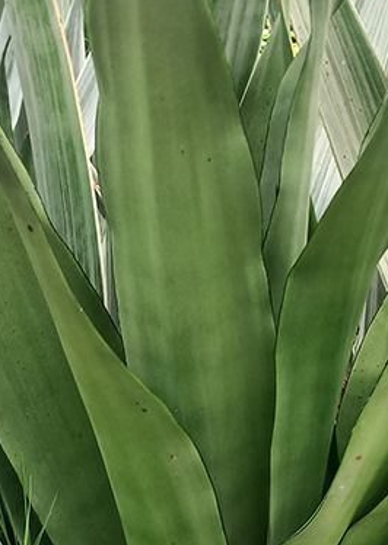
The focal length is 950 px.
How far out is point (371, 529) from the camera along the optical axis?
1.10 feet

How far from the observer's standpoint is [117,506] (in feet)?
1.16

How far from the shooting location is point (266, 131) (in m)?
0.43

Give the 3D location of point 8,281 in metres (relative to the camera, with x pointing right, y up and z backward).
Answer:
(-0.07, 0.00, -0.37)

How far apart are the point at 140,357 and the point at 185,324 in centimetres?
2

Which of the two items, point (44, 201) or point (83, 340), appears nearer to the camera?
point (83, 340)

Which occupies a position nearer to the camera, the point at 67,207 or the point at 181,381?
the point at 181,381

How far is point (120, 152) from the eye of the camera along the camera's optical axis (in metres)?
0.33

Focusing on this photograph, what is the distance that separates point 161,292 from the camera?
342 millimetres

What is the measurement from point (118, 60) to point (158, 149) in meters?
0.03

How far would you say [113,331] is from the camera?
39cm

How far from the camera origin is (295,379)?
345 millimetres

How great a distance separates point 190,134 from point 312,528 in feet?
0.45

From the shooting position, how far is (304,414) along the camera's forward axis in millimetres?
351

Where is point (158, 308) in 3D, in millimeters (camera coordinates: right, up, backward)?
(-13, -13, -345)

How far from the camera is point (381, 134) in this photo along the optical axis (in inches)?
12.5

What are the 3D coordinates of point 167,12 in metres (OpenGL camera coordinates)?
(-0.01, 0.08, -0.30)

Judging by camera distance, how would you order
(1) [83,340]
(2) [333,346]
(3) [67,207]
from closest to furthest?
1. (1) [83,340]
2. (2) [333,346]
3. (3) [67,207]

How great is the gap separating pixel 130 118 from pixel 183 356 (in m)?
0.09

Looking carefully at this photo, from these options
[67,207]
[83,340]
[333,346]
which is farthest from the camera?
[67,207]

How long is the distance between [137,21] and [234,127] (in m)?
0.05

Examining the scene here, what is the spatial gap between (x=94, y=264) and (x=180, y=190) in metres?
0.12

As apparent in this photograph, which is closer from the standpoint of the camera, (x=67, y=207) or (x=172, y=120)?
(x=172, y=120)
